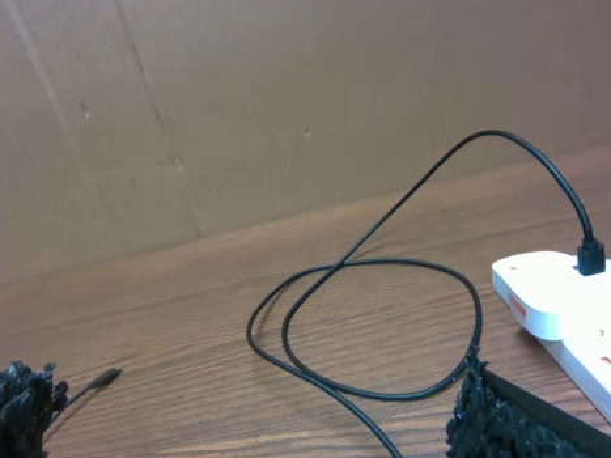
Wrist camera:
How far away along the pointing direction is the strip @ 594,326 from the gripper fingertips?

15.1 centimeters.

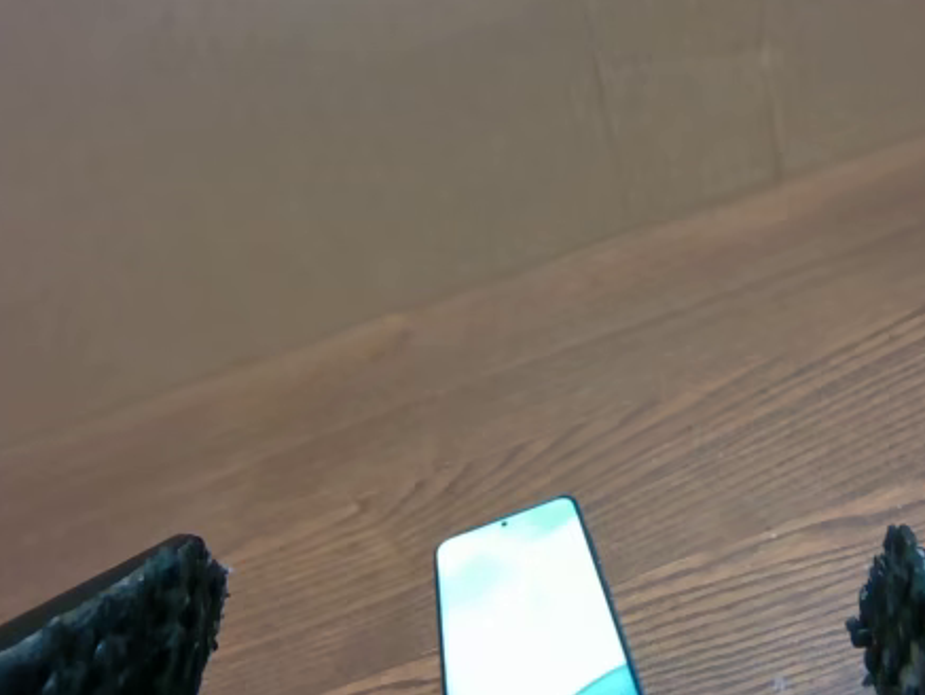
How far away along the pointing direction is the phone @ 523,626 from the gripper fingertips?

13.4 centimeters.

